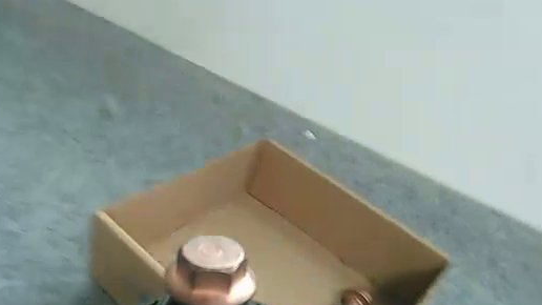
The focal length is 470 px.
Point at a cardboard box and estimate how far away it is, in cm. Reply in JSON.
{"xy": [316, 242], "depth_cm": 34.0}
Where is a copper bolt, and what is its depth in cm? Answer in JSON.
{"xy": [211, 277], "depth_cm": 10.4}
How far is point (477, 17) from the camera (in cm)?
36.6
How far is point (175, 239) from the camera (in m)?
0.314
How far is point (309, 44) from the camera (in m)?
0.452
